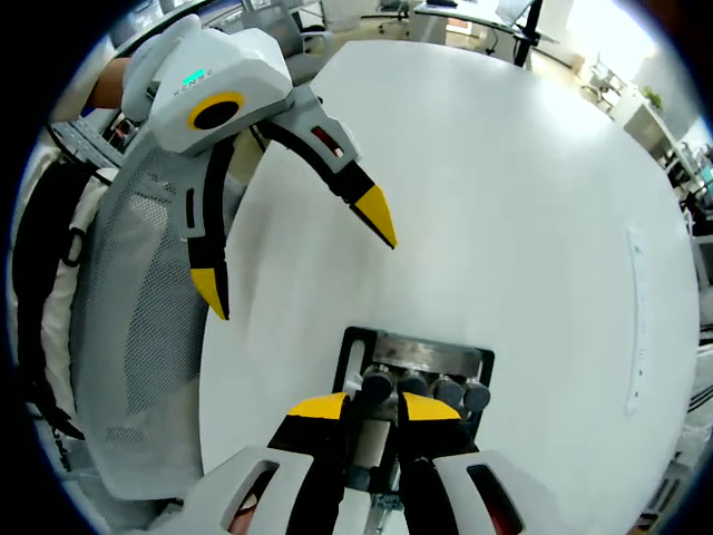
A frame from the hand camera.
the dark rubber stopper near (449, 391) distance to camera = 13.3 cm
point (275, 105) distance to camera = 9.5 cm
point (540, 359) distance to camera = 18.9 cm
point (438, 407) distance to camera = 8.7 cm
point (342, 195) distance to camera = 15.0 cm
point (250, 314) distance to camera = 21.9 cm
